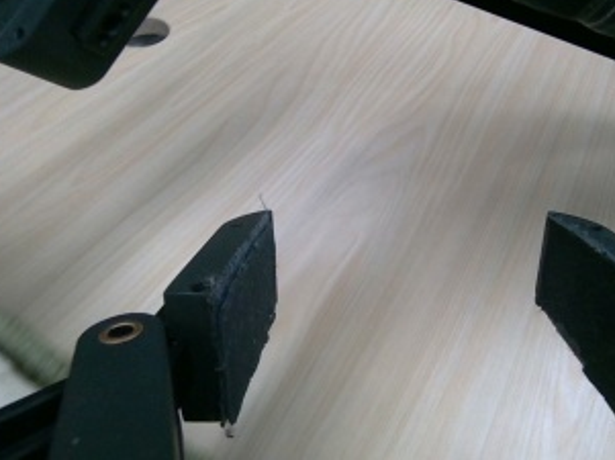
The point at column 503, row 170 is 0mm above the table.
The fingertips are 165mm off the table.
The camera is 261mm above the table.
